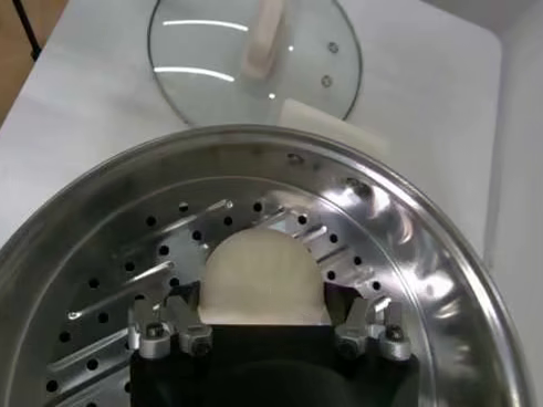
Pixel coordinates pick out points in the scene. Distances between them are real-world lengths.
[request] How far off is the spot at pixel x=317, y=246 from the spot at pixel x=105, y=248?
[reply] Roughly 14.6 centimetres
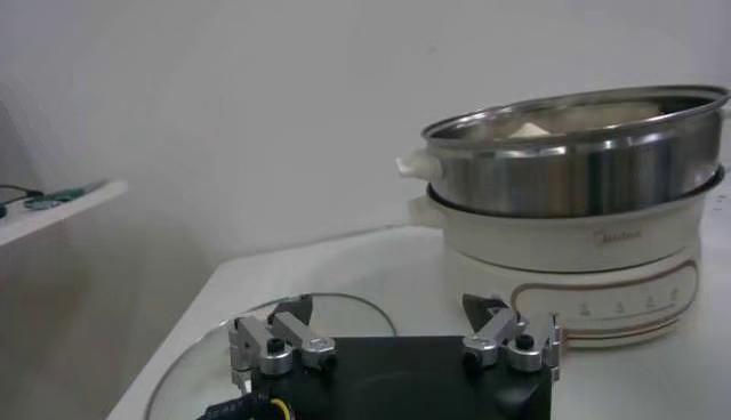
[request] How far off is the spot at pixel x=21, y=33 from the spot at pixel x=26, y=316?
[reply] Roughly 57.8 centimetres
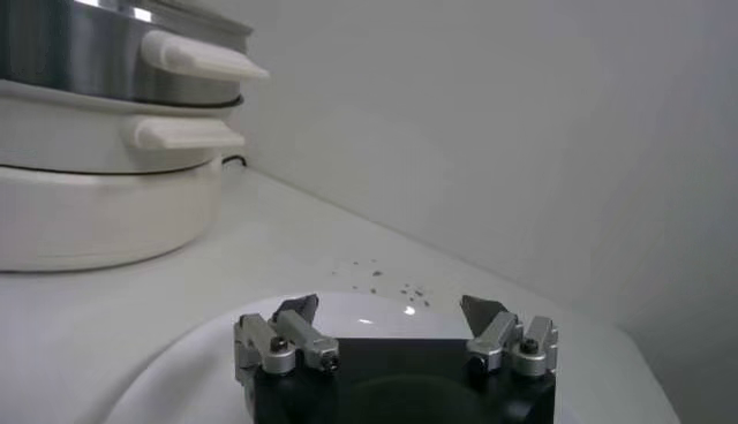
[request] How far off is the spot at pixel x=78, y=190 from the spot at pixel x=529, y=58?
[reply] Roughly 48.5 centimetres
